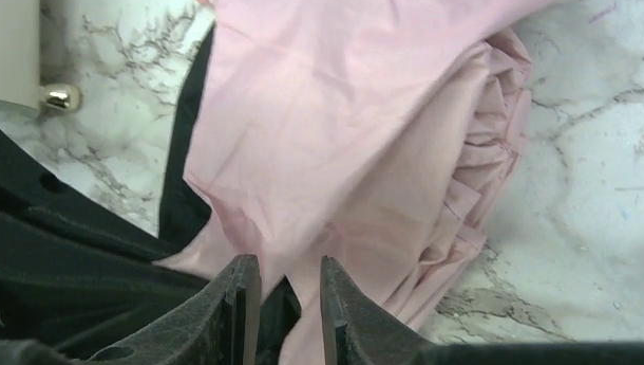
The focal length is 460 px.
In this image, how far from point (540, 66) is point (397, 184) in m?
0.110

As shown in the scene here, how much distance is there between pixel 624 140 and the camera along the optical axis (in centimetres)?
20.8

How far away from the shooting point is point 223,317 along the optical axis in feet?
0.304

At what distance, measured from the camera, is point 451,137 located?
0.537ft

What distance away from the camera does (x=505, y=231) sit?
0.768ft

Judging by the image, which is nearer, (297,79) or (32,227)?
(32,227)

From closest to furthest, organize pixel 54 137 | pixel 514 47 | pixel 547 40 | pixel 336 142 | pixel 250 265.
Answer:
pixel 250 265 → pixel 336 142 → pixel 514 47 → pixel 547 40 → pixel 54 137

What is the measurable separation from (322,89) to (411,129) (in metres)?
0.035

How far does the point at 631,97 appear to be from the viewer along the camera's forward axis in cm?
20.7

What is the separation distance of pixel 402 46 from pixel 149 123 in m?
0.273

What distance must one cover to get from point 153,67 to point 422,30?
274 millimetres

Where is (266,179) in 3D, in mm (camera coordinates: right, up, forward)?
(-21, 1, 169)

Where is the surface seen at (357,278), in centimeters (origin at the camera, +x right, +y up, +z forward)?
(1.5, -4.0, 19.1)

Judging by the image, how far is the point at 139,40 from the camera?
37.9 cm

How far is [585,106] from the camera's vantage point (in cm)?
21.6

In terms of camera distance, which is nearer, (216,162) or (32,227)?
(32,227)

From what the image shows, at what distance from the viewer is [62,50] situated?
0.439 m

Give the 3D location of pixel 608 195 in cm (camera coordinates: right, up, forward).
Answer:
(13.0, -0.6, 21.1)

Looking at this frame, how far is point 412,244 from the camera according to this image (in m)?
0.184

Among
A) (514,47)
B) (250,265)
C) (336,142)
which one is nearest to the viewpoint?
(250,265)

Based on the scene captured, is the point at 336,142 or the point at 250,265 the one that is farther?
the point at 336,142

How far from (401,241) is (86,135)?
13.98 inches

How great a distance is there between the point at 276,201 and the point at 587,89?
155 millimetres
